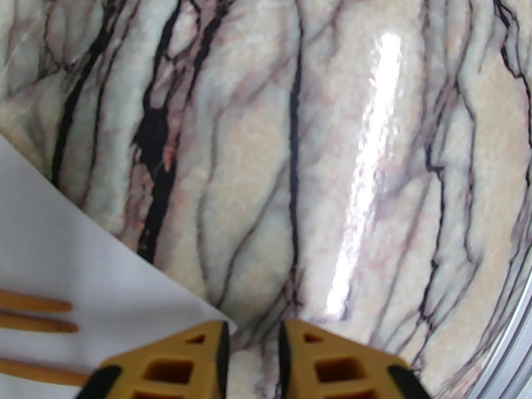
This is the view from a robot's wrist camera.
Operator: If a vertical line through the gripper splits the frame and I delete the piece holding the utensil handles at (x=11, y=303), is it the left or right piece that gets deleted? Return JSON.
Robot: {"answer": "left"}
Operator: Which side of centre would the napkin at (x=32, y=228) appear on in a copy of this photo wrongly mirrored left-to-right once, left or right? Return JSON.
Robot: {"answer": "right"}
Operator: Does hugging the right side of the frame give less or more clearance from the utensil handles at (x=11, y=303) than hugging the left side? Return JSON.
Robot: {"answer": "more"}
